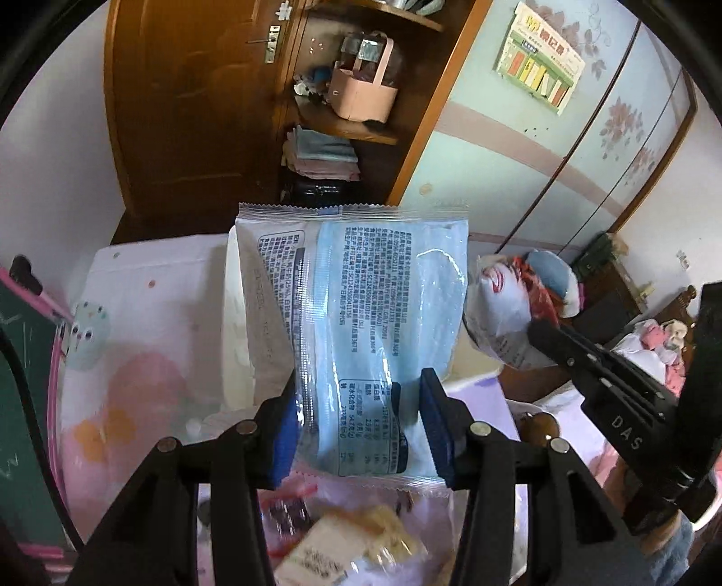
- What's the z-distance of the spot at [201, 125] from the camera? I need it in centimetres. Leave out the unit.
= 95.3
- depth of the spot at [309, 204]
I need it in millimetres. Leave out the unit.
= 1118
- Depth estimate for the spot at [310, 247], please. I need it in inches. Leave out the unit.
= 4.5
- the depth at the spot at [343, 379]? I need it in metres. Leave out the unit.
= 0.101
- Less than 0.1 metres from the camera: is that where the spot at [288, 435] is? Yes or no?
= yes
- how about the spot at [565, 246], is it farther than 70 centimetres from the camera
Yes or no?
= yes
